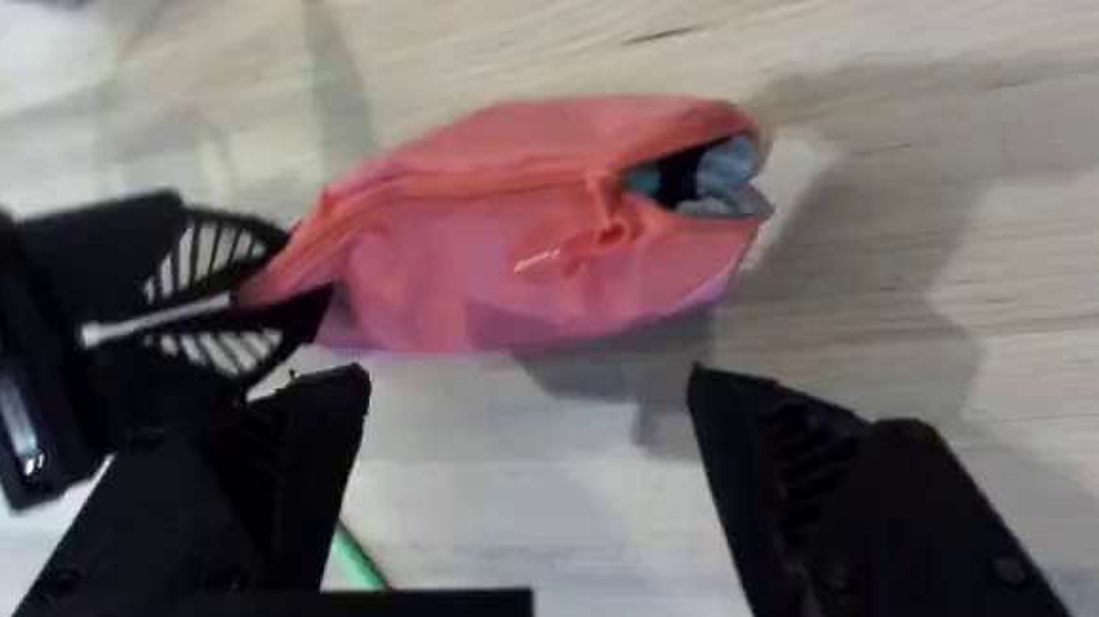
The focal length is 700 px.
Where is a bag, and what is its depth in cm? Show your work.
Position in the image: (498, 238)
Edge pixels: (288, 241), (770, 206)
Size in pixels = sqrt((770 - 288)**2 + (241 - 206)**2) = 483 px
True size ~ 18.7 cm
Distance = focal length * true size / size in pixels = 700 * 18.7 / 483 = 27.1 cm
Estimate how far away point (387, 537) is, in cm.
38.5
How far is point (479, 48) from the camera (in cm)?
31.8
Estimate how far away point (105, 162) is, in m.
0.414
